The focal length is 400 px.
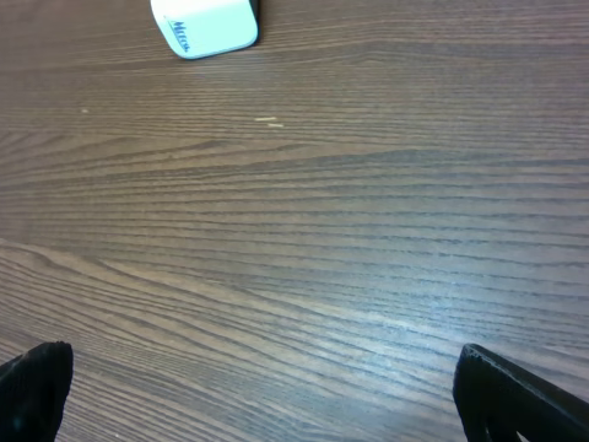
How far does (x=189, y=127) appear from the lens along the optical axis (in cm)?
35.5

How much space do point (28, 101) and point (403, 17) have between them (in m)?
0.411

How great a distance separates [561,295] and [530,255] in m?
0.026

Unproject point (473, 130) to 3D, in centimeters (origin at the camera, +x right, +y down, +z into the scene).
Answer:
(12.4, -6.3, 28.9)

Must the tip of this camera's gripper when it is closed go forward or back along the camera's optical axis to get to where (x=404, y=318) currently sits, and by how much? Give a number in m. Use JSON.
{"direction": "forward", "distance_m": 0.158}

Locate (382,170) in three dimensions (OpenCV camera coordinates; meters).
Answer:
(0.063, -0.037, 0.294)

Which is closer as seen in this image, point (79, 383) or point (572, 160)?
point (572, 160)

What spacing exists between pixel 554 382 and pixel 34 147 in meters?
0.480

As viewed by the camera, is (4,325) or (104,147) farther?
(104,147)

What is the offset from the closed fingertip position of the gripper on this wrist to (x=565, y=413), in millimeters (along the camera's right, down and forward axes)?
(51, -4, -29)

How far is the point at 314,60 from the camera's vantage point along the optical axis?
0.348m

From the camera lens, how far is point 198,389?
0.265m

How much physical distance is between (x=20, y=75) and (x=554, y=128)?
1.811 ft

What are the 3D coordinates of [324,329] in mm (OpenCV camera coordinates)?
(19, 70, 261)

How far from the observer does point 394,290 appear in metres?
0.260

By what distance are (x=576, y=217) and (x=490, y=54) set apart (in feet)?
0.450

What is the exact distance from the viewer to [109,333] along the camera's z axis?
29.6cm

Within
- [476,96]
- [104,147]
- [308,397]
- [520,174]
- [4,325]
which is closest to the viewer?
[308,397]

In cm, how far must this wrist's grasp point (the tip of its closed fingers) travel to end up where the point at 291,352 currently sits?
17.4

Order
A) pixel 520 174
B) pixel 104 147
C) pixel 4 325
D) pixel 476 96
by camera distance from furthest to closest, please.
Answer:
pixel 104 147
pixel 4 325
pixel 476 96
pixel 520 174

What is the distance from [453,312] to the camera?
24.7 centimetres

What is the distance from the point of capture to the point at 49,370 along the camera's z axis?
0.084m

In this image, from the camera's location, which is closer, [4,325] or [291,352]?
[291,352]

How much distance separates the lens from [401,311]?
0.835ft

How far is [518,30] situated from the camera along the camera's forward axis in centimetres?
31.1

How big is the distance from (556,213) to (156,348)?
279 mm

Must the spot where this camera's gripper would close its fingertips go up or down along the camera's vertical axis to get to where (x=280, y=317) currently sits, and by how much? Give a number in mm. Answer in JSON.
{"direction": "down", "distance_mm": 31}
